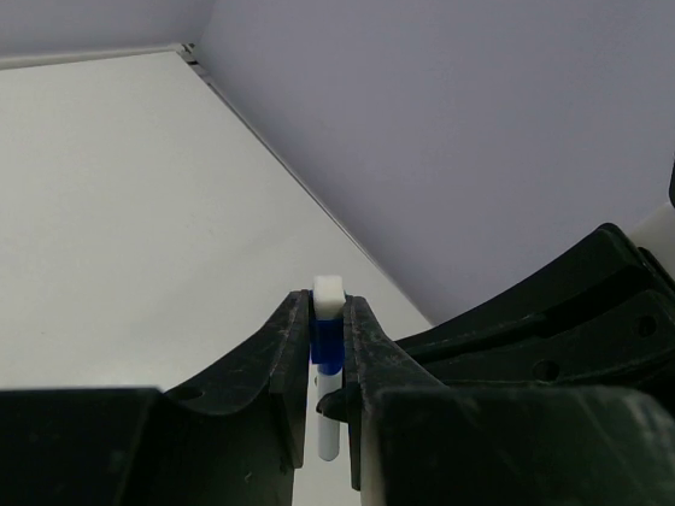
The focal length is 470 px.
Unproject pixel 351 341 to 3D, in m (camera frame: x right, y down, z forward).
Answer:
(0.003, 0.019, 0.101)

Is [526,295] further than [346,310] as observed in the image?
Yes

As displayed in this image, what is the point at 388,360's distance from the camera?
0.296 feet

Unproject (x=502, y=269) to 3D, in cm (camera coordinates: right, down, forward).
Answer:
(24.6, 2.4, 70.2)

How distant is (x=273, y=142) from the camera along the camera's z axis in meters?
0.788

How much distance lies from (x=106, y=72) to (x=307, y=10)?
298 millimetres

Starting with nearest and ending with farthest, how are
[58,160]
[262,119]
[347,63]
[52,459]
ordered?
[52,459] < [58,160] < [347,63] < [262,119]

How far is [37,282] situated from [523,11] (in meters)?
0.611

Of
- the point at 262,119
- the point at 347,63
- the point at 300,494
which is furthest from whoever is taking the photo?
the point at 262,119

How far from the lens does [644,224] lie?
17.8cm

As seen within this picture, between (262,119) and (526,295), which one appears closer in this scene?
(526,295)

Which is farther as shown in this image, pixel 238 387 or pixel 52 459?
pixel 238 387

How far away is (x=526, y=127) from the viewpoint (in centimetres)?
61.4

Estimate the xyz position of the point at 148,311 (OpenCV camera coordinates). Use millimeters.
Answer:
(-191, 59, 480)

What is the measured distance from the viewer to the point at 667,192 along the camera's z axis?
0.566 m

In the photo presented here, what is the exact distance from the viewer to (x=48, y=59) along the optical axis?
1.911 feet

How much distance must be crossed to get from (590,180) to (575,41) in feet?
0.561

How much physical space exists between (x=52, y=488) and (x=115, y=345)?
1.501 ft

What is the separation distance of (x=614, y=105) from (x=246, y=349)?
614mm

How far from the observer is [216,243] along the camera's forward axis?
0.581 meters

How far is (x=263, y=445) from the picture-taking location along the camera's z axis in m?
0.067

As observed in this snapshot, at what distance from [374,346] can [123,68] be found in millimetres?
693

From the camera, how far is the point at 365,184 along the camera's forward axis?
75.5 cm
